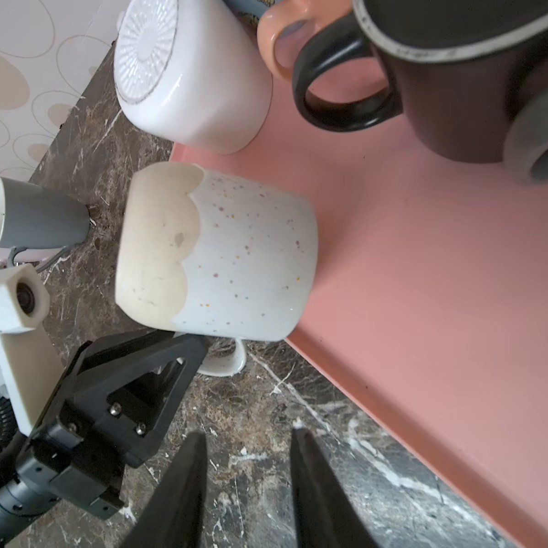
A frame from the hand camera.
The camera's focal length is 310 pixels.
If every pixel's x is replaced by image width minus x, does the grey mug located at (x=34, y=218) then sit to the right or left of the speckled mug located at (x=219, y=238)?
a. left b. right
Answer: b. right
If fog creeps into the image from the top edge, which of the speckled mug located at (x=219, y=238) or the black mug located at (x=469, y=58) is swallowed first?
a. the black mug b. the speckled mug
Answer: a. the black mug
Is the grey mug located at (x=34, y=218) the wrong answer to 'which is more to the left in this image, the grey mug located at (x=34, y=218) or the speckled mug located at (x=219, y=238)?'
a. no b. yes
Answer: a. no
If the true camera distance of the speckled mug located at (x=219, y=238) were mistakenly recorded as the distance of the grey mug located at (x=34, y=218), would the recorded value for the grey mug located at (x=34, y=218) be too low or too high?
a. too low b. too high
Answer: a. too low
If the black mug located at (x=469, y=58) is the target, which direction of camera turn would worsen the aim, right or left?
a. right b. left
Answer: b. left
